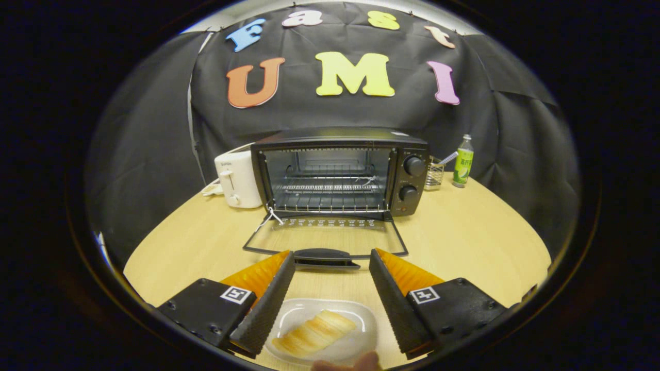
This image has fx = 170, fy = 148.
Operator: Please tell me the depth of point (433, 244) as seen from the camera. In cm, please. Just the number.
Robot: 25.9
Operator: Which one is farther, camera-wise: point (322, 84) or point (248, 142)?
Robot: point (248, 142)
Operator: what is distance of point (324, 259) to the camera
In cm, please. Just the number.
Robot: 21.0
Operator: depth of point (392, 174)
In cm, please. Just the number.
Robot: 28.6
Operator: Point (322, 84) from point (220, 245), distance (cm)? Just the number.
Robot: 74.7
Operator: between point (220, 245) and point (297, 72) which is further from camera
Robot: point (297, 72)
